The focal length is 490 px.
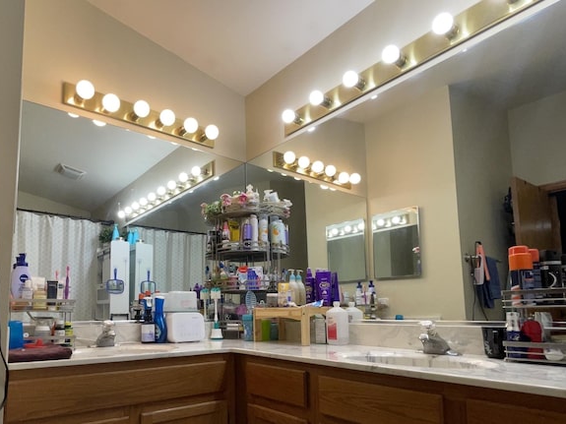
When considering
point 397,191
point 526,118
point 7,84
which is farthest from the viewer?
point 397,191

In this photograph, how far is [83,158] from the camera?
257 centimetres

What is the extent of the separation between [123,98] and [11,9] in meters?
1.22

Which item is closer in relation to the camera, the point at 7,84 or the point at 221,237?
the point at 7,84

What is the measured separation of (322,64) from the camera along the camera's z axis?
2790 mm

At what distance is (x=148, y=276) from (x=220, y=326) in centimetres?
49

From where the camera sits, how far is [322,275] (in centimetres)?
242

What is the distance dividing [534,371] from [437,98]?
118 cm

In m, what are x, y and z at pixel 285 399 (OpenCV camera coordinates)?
(0.01, 0.68, 1.79)

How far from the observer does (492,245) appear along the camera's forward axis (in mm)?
1772

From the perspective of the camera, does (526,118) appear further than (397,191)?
No

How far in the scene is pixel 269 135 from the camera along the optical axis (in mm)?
3102

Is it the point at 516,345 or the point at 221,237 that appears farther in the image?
the point at 221,237

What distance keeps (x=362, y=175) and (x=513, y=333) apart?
105 centimetres

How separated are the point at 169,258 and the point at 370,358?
4.57ft

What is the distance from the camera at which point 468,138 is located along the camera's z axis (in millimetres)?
1931

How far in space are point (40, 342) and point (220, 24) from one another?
1.91 m

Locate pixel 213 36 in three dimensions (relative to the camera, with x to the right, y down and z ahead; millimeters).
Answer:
(-412, -1032, 2877)

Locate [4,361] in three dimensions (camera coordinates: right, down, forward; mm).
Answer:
(-786, 422, 1364)

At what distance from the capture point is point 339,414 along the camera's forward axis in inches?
62.0

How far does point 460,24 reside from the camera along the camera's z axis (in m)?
2.01

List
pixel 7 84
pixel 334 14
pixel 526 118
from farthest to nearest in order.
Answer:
pixel 334 14 > pixel 526 118 > pixel 7 84

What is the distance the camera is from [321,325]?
90.3 inches
